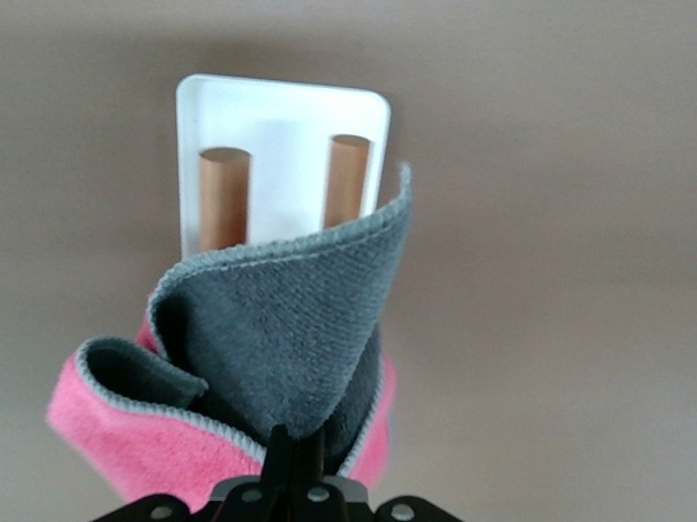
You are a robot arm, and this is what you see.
Which has more distance from the camera: the spot at <113, 179> or the spot at <574, 199>?
Answer: the spot at <574, 199>
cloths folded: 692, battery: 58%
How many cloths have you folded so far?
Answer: 692 cloths
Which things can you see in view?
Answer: I can see a folded grey and pink cloth, a white rounded-corner object with two brownish slots, a plain beige-grey surface, and part of my black gripper.
What's the depth to the spot at <446, 255>?
Answer: approx. 31.1 cm
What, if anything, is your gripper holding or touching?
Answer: A grey and pink cloth
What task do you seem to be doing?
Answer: Handling a cloth by a white object
Is the cloth located at <274, 350> nearer to the camera than the spot at <80, 493>, or the other way round?
Answer: the cloth located at <274, 350>
depth of the spot at <45, 422>
Answer: approx. 33.5 cm
